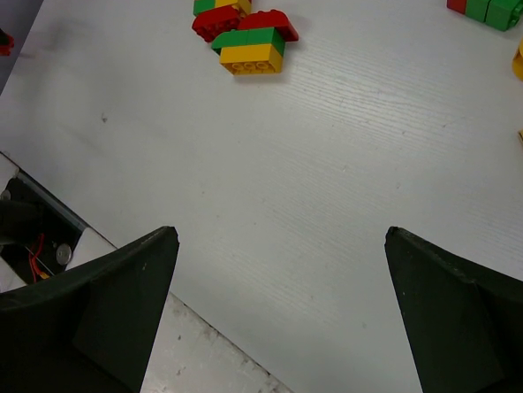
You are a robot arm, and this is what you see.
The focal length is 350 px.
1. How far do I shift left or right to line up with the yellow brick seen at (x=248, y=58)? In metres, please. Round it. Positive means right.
-0.04
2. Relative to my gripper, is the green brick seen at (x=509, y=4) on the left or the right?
right
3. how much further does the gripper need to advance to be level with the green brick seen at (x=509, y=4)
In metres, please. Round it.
0.21
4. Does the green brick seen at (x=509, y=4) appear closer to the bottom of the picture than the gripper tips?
no
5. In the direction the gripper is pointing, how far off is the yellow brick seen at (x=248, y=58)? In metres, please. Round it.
0.27
